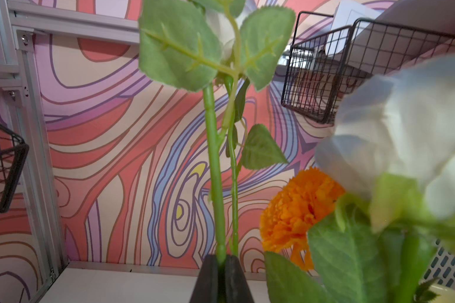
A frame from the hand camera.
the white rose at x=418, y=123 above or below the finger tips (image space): above
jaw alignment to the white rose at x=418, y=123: right: 6 cm, up: 7 cm
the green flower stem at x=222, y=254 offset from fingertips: right: 0 cm, up: 1 cm, back: 0 cm
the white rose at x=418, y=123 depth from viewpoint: 6 cm
